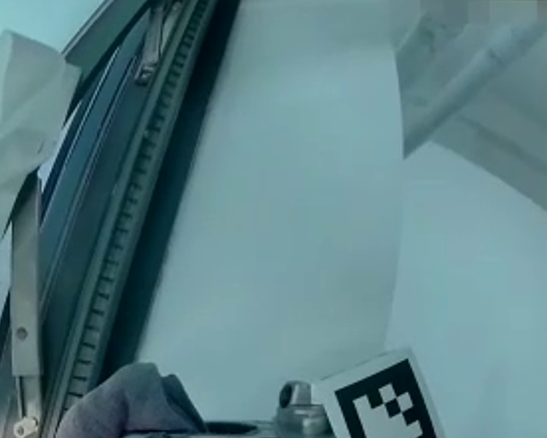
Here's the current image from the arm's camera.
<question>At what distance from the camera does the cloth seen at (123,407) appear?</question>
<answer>13.6 centimeters.</answer>
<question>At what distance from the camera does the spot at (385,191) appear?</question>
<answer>39.4 centimeters.</answer>
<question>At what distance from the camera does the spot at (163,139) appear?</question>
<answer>28.9 centimeters.</answer>
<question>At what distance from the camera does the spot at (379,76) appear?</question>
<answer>46.8 centimeters.</answer>
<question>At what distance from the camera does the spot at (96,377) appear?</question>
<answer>20.5 centimeters.</answer>
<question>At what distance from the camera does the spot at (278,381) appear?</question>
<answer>28.1 centimeters.</answer>
